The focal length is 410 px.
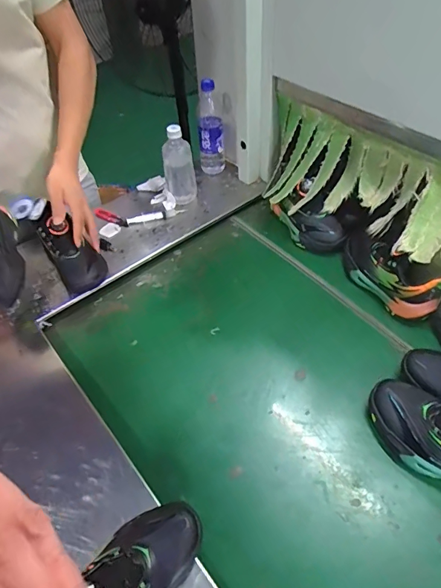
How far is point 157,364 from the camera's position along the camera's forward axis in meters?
0.742

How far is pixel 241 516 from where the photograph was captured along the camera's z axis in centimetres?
58.8

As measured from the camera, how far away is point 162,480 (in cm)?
62.5

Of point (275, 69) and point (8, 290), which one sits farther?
point (275, 69)

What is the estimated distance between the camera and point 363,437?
637mm

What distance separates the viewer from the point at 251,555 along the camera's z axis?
0.555m

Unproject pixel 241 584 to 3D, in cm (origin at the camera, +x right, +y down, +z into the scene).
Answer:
(2.7, 37.2, 53.1)

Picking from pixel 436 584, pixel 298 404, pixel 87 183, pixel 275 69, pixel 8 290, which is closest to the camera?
pixel 436 584

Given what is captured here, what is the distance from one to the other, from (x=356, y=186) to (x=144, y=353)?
524mm

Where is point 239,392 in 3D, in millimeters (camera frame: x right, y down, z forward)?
(32, 167, 701)

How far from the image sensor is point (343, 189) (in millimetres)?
840

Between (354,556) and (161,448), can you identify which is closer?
(354,556)

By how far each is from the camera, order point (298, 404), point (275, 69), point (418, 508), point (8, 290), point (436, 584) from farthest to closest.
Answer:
point (275, 69) > point (8, 290) > point (298, 404) > point (418, 508) > point (436, 584)

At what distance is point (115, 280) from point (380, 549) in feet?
2.104

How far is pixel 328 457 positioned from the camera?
2.051ft

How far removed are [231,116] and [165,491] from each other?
2.624ft

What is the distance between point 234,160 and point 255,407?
626 millimetres

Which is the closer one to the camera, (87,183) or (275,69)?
(275,69)

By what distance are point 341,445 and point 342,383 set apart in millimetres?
109

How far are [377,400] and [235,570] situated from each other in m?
0.312

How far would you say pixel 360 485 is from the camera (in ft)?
1.955

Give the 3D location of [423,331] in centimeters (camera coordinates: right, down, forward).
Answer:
(38.0, 6.9, 77.4)

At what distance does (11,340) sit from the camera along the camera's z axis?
814 millimetres
